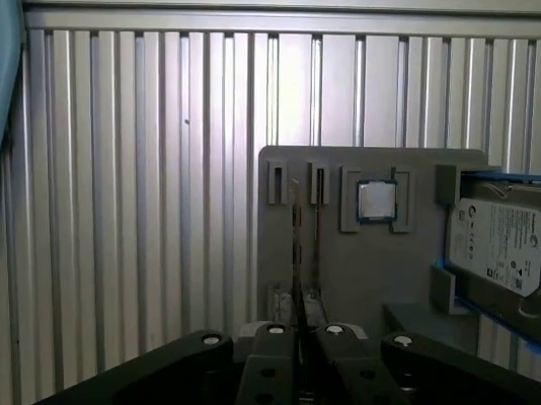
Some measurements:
1. Let me know the depth of pixel (535,217).
Options: 14 centimeters | 25 centimeters
25 centimeters
2. Report the depth value at the ram seen at (296,238).
Options: 69 centimeters | 134 centimeters | 36 centimeters
36 centimeters
3. What depth would a depth sensor at the camera report for the grey fixture seen at (348,268)?
Options: 76 centimeters | 37 centimeters | 53 centimeters | 25 centimeters
37 centimeters
4. What's the camera's distance to pixel (379,18)?
Options: 62 centimeters | 35 centimeters | 11 centimeters | 20 centimeters
35 centimeters
